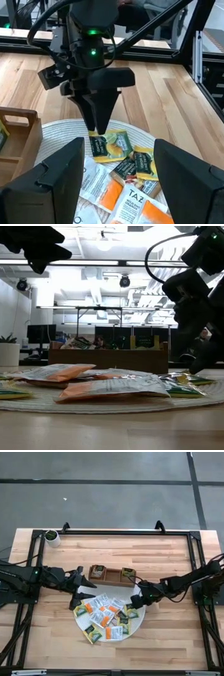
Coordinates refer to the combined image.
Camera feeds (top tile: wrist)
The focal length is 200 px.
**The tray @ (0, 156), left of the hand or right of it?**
left

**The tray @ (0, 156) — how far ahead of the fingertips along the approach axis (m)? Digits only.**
0.142

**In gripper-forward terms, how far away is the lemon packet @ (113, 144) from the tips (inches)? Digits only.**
9.1

